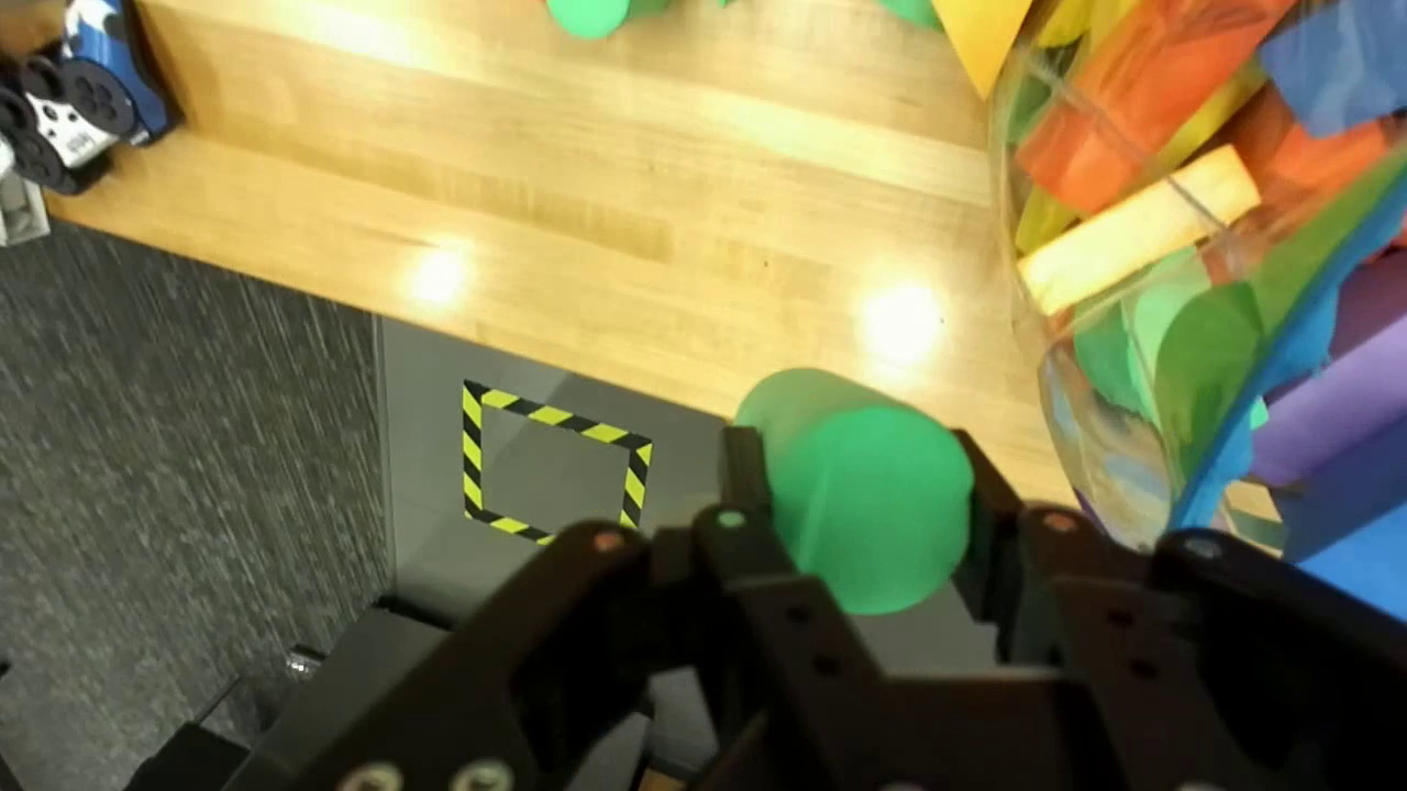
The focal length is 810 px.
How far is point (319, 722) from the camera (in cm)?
208.4
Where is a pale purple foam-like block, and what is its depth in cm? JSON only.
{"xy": [1345, 402], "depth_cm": 29.4}
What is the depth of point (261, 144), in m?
0.520
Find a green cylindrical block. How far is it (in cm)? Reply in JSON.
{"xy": [866, 463], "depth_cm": 14.6}
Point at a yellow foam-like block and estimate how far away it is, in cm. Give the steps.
Location: (1150, 223)
Opposite edges: (1121, 201), (1154, 260)
Span in pixels = √((1154 − 1121)² + (260 − 201)²) = 68 px
Real span ≈ 2.3 cm
Distance = focal length × real span / span in pixels = 810 × 2.3 / 68 = 27.4 cm
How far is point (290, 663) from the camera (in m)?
2.794
